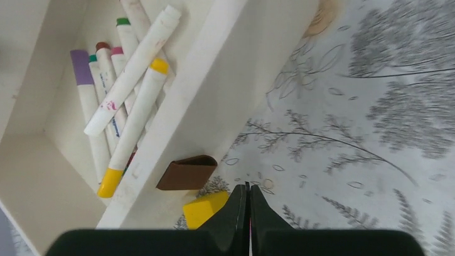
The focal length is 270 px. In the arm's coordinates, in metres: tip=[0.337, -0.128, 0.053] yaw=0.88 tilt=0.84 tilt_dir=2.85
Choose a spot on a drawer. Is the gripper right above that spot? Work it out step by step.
Drawer: pixel (228, 47)
Going straight down, the gripper lands at: (274, 173)
Error right in the image: about 0.002 m
Error up in the image: about 0.068 m
Image right, in the arm's axes = (cos(yaw), sin(yaw)) = (cos(0.88), sin(0.88)) = (0.637, 0.771)
Image up, in the arm's axes = (-sin(yaw), cos(yaw)) = (-0.771, 0.637)
Move = error right * image right + error up * image up = 0.002 * (0.637, 0.771) + 0.068 * (-0.771, 0.637) = (-0.051, 0.045) m
Target = tip + move = (0.337, -0.128) + (-0.051, 0.045) = (0.286, -0.083) m
Distance to move = sqrt((-0.051)^2 + 0.045^2) = 0.068 m
Lined up (within 0.02 m)? 0.068 >= 0.02, so no
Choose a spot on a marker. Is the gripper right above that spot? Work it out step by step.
Marker: pixel (158, 70)
Going straight down, the gripper lands at: (274, 173)
Error right in the image: about -0.074 m
Error up in the image: about 0.070 m
Image right, in the arm's axes = (cos(yaw), sin(yaw)) = (cos(0.88), sin(0.88)) = (0.637, 0.771)
Image up, in the arm's axes = (-sin(yaw), cos(yaw)) = (-0.771, 0.637)
Move = error right * image right + error up * image up = -0.074 * (0.637, 0.771) + 0.070 * (-0.771, 0.637) = (-0.101, -0.012) m
Target = tip + move = (0.337, -0.128) + (-0.101, -0.012) = (0.236, -0.140) m
Distance to move = sqrt((-0.101)^2 + (-0.012)^2) = 0.102 m
Lined up (within 0.02 m)? 0.102 >= 0.02, so no
